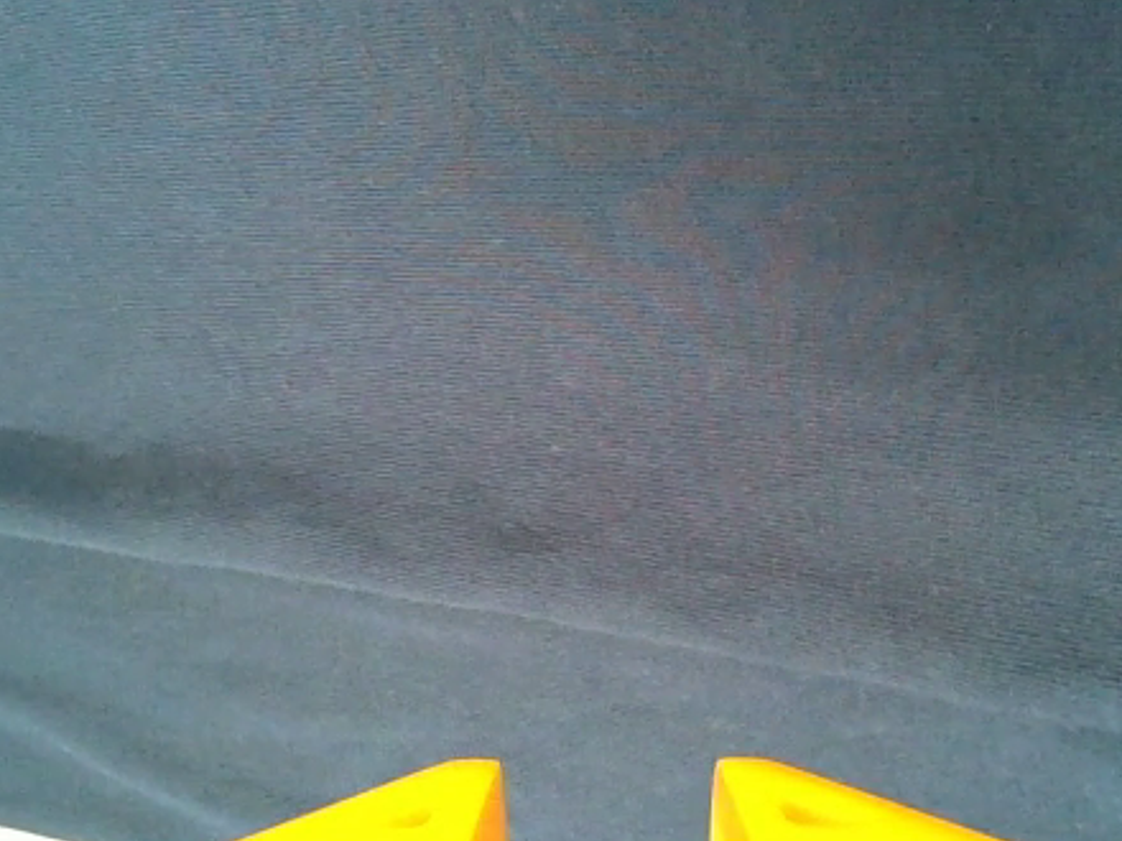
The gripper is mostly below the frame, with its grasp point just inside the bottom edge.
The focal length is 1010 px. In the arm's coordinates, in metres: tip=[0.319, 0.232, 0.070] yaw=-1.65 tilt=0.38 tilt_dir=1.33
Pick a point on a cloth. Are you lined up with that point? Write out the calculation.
Cloth: pixel (597, 304)
Going straight down, the gripper lands at: (754, 531)
Error right in the picture ≈ -0.024 m
Error up in the picture ≈ 0.031 m
Picture right, in the arm's axes = (cos(yaw), sin(yaw)) = (cos(-1.65), sin(-1.65)) = (-0.079, -0.997)
Picture up, in the arm's axes = (-sin(yaw), cos(yaw)) = (0.997, -0.079)
Move = error right * picture right + error up * picture up = -0.024 * (-0.079, -0.997) + 0.031 * (0.997, -0.079) = (0.033, 0.021) m
Target = tip + move = (0.319, 0.232) + (0.033, 0.021) = (0.352, 0.253) m
Length of the move = sqrt(0.033^2 + 0.021^2) = 0.039 m
Lined up (within 0.02 m)? 0.039 >= 0.02, so no
